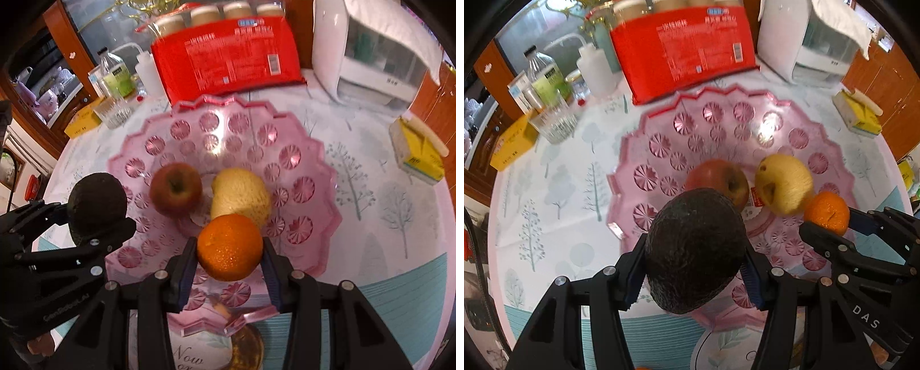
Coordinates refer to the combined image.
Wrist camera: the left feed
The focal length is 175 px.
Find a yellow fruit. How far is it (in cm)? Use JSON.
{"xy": [242, 196], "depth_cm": 15.0}
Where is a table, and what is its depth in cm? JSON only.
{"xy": [370, 205], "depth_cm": 18.8}
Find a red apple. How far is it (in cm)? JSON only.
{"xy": [176, 189], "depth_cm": 18.0}
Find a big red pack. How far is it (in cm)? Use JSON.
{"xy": [228, 60], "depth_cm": 24.4}
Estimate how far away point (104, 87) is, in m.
0.348
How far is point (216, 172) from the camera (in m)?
0.240
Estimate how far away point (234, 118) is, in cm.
22.2
